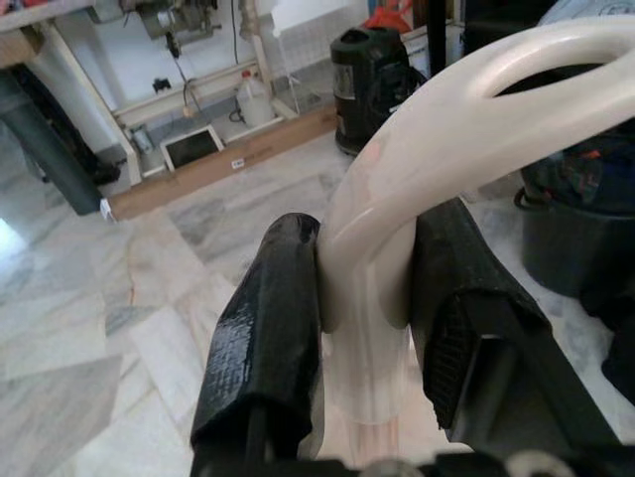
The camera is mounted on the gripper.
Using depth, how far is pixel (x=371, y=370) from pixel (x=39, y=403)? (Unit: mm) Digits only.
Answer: 1201
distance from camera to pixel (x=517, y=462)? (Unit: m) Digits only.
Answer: 0.099
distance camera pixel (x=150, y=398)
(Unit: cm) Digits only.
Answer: 92.8
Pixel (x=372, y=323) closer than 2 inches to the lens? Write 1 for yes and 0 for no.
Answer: 0
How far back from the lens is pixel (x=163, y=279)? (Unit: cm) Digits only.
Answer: 122.6
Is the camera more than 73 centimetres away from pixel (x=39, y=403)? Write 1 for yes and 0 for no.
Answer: 1
